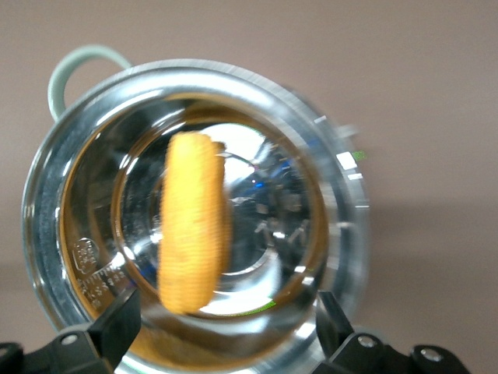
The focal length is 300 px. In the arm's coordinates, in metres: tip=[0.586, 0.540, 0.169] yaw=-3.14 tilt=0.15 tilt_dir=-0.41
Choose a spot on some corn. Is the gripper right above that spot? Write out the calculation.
Corn: pixel (192, 233)
Spot straight below the gripper: (256, 243)
Offset right in the picture: about -0.037 m
Offset up in the picture: about 0.025 m
Picture right, in the arm's axes = (cos(yaw), sin(yaw)) = (cos(-3.14), sin(-3.14)) = (-1.000, -0.002)
Picture up, in the arm's axes = (-sin(yaw), cos(yaw)) = (0.002, -1.000)
Move = offset right * picture right + offset up * picture up = -0.037 * (-1.000, -0.002) + 0.025 * (0.002, -1.000) = (0.037, -0.025) m
New position = tip + move = (0.586, 0.540) + (0.037, -0.025) = (0.623, 0.515) m
Length of the move = sqrt(0.037^2 + (-0.025)^2) = 0.045 m
Lined up (within 0.02 m)? 0.045 >= 0.02, so no
